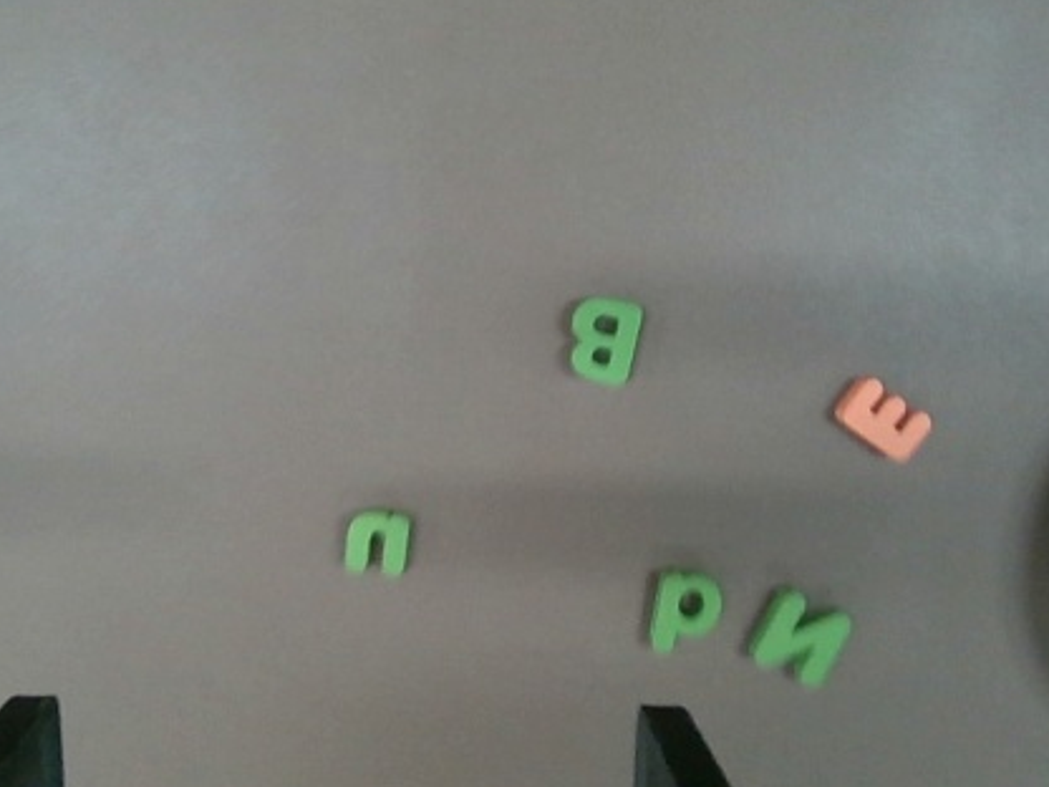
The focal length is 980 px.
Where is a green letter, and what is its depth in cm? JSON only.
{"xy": [788, 641], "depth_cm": 38.7}
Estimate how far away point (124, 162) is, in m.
0.37
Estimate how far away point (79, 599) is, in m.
0.40
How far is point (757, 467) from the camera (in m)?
0.38
